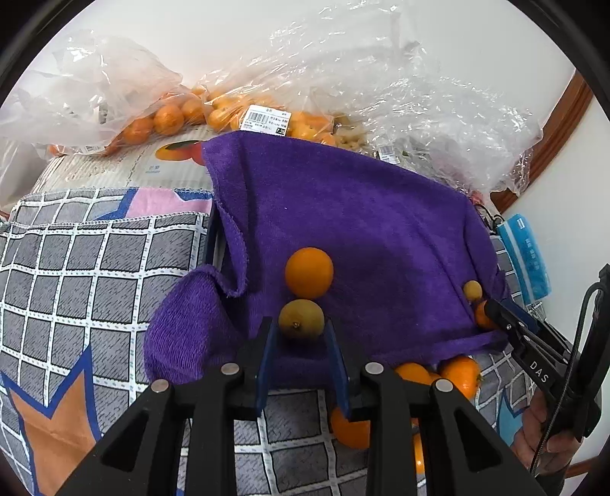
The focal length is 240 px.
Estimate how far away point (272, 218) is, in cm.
19.3
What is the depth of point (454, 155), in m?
0.237
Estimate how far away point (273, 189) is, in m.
0.208
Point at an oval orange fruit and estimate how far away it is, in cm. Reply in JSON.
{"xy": [308, 272], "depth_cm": 14.5}
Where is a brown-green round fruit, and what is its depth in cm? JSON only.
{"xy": [301, 317], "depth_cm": 13.4}
